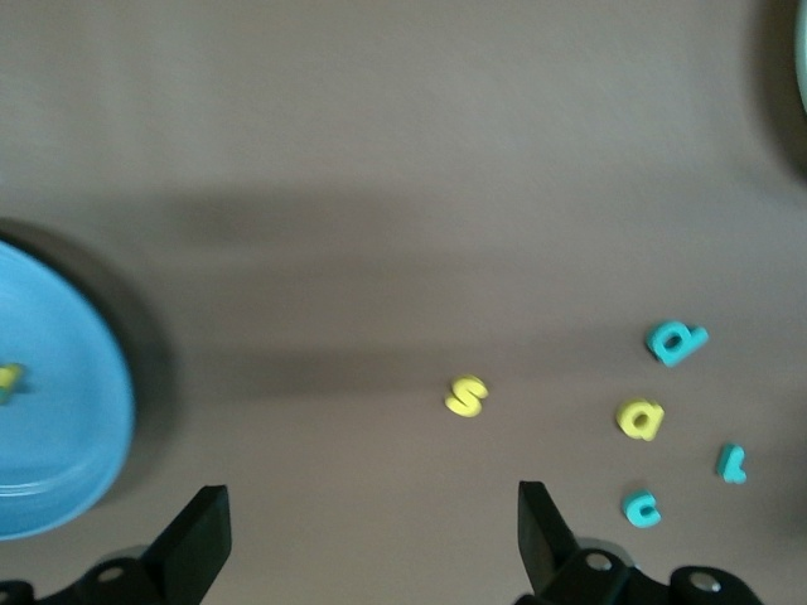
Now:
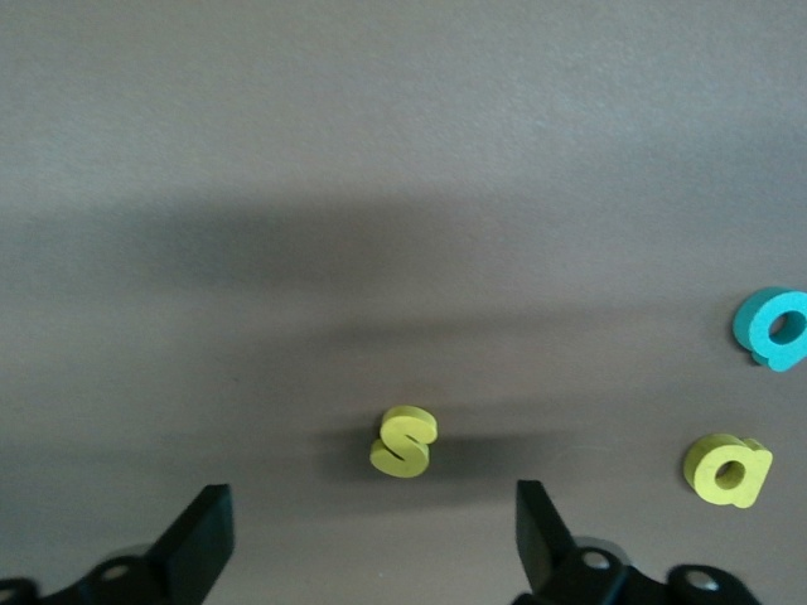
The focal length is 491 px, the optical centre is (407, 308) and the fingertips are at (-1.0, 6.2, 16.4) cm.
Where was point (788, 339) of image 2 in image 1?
[674, 350]
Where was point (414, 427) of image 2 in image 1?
[474, 387]
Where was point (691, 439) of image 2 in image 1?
[620, 399]
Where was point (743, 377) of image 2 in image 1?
[650, 368]
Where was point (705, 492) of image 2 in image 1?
[627, 429]
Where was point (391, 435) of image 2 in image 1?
[460, 390]
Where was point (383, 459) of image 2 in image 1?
[455, 404]
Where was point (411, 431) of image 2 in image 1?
[473, 390]
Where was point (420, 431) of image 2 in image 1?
[477, 390]
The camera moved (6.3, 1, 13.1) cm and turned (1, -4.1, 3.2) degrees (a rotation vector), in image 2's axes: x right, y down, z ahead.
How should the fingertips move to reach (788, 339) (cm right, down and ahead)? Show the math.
Same point in image 1: (674, 350)
Lens distortion: small
Corrected for the turn = (674, 350) rotated by (-1, 4.1, -3.2) degrees = (724, 344)
Parallax in x = 724 − 788 = -64 px
Pixels from centre = 724 − 407 = 317 px
Depth = (focal length × move right − pixels from centre × move ahead) / parallax = (491 × 6.3 − 317 × 13.1) / (-64) = (3093.3 − 4152.7) / (-64) = -1059.4 / (-64) = 16.6 cm
Right of the camera ≈ 13.1 cm
Down from the camera ≈ 1.1 cm
Offset = (right, down, depth) − fingertips = (13.1, 1.1, 16.6) − (-1.0, 6.2, 16.4) = (14.1, -5.1, 0.2) cm
Between the fingers? no
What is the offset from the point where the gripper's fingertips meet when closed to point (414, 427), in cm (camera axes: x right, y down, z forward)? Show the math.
Same point in image 1: (474, 387)
Lens distortion: small
Corrected for the turn = (474, 387) rotated by (-1, 4.1, -3.2) degrees = (515, 392)
Parallax in x = 515 − 414 = 101 px
Pixels from centre = 515 − 407 = 108 px
Depth = (focal length × move right − pixels from centre × move ahead) / parallax = (491 × 6.3 − 108 × 13.1) / 101 = (3093.3 − 1414.8) / 101 = 1678.5 / 101 = 16.6 cm
Right of the camera = (x − centre x) × depth / focal length = (414 − 407) × 16.6 / 491 = 0.2 cm
Down from the camera = (y − centre y) × depth / focal length = (427 − 308) × 16.6 / 491 = 4.0 cm
Offset = (right, down, depth) − fingertips = (0.2, 4.0, 16.6) − (-1.0, 6.2, 16.4) = (1.2, -2.2, 0.2) cm
Between the fingers? no
